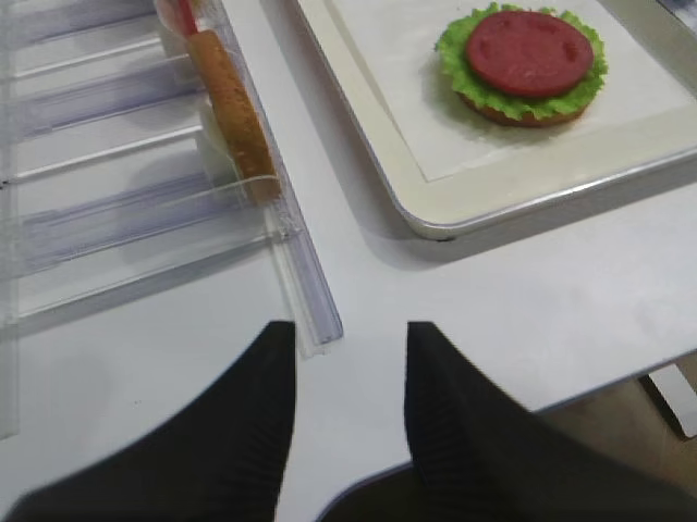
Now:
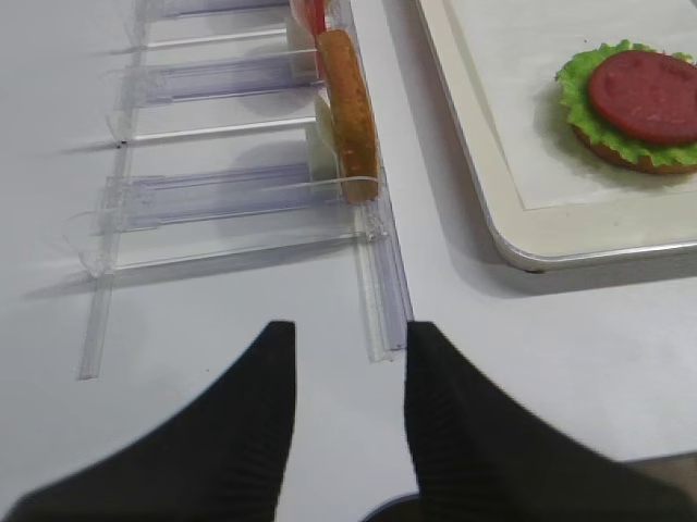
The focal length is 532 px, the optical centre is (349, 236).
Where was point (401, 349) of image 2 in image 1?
[331, 341]
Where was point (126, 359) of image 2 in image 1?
[46, 410]
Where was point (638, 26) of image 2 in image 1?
out of view
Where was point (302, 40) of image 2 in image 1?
[179, 47]
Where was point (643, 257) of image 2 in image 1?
[540, 207]
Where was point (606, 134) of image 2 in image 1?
[489, 96]
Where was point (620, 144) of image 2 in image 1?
[503, 103]
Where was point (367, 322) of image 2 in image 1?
[293, 320]
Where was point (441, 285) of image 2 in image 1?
[360, 269]
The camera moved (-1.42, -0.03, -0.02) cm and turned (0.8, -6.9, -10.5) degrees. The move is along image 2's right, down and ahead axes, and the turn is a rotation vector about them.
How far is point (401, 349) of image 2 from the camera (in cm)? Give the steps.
In image 1: (331, 341)
Lens distortion: small
Without the rotation = (331, 341) rotated by (-0.8, 6.9, 10.5) degrees = (375, 350)
Parallax in x = 375 - 401 = -26 px
Pixels from centre = 375 - 349 = 26 px
Depth = (focal length · move right - pixels from centre · move ahead) / parallax = (532 · (-1.42) - 26 · (-0.02)) / (-26) = (-755.44 - (-0.52)) / (-26) = -754.92 / (-26) = 29.0 cm
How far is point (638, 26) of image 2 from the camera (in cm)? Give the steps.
In image 1: out of view, so can't triangulate
Depth by eye ≈ 43.4 cm
